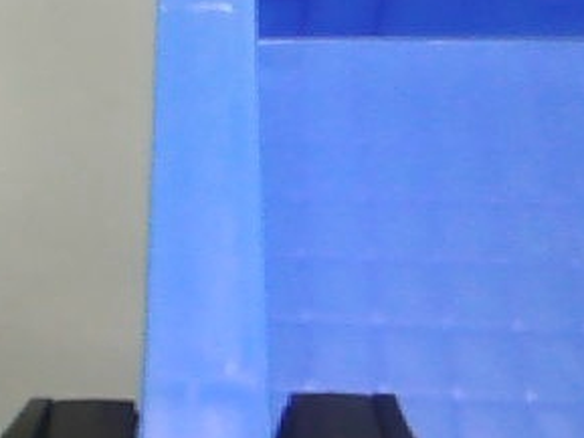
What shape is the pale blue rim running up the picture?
It is a long, straight, narrow strip.

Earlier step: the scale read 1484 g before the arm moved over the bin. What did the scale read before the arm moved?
1484 g

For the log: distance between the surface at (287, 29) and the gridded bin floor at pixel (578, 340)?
14.0 cm

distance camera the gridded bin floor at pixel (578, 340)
30.0 cm

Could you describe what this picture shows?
A blurry close-up looks down on a bright-blue container beside a plain greyish-beige surface, with two dark gripper tips at the bottom edge.

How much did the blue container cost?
Can't tell from the photo.

